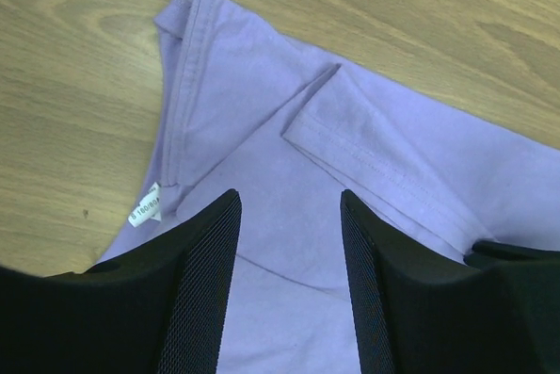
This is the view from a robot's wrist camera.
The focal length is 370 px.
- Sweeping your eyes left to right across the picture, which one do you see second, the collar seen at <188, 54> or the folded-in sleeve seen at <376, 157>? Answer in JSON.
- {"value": "the folded-in sleeve"}
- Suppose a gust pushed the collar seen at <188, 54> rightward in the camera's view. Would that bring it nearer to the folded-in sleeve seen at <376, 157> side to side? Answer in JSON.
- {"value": "yes"}
